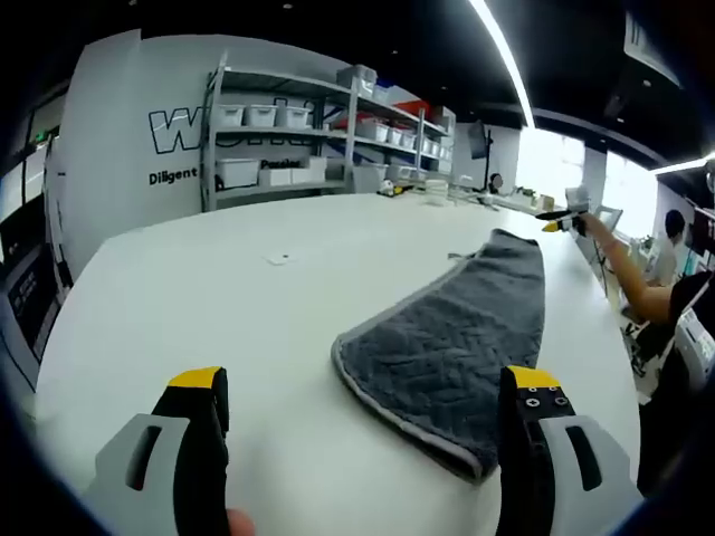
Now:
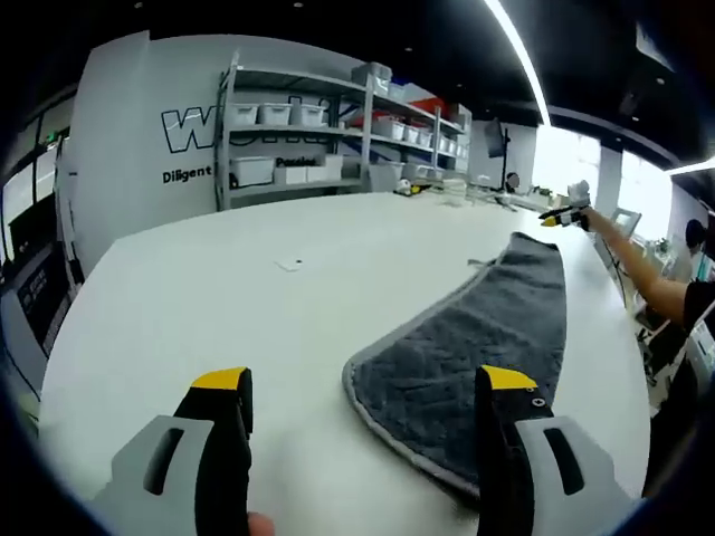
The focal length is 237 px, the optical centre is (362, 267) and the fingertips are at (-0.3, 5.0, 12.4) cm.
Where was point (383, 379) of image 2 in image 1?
[370, 356]
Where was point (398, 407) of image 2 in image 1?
[384, 379]
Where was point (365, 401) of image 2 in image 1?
[354, 373]
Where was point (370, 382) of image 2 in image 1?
[357, 358]
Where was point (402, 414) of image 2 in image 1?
[389, 386]
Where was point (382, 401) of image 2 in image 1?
[369, 374]
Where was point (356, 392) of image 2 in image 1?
[345, 365]
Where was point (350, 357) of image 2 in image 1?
[338, 335]
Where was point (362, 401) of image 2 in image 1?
[350, 373]
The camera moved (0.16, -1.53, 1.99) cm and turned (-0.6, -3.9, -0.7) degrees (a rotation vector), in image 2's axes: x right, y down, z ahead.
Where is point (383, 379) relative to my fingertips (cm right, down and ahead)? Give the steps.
In image 1: (370, 356)
Lens distortion: too large to triangulate
Estimated depth ≈ 17.3 cm
Right of the camera ≈ 1.7 cm
Down from the camera ≈ 8.9 cm
Offset = (right, down, depth) - fingertips = (1.7, 8.9, 17.3) - (-0.3, 5.0, 12.4) = (2.0, 3.9, 4.9) cm
Between the fingers? no
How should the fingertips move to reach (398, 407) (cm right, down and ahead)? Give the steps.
In image 1: (384, 379)
Lens distortion: too large to triangulate
Estimated depth ≈ 14.9 cm
Right of the camera ≈ 2.6 cm
Down from the camera ≈ 10.1 cm
Offset = (right, down, depth) - fingertips = (2.6, 10.1, 14.9) - (-0.3, 5.0, 12.4) = (2.9, 5.1, 2.5) cm
Between the fingers? no
